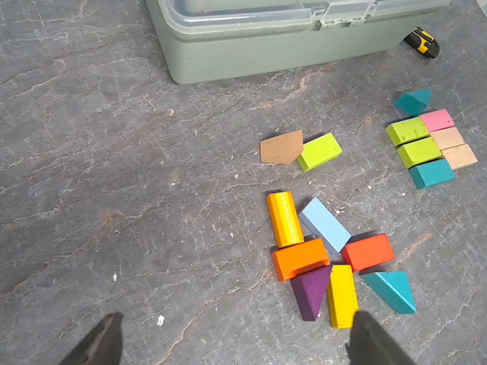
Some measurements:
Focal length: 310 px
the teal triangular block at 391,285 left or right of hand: right
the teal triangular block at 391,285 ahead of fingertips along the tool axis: 7.3 inches
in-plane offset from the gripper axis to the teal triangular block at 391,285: right: 6.8 inches, down: 7.2 inches
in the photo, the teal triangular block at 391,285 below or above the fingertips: above
